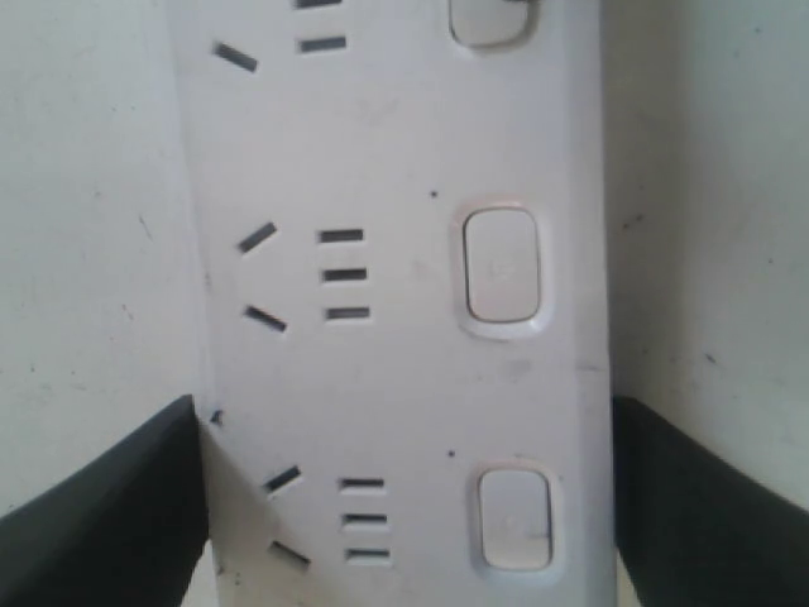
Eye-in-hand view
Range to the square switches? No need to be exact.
86 millimeters
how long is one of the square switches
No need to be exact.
16 millimeters
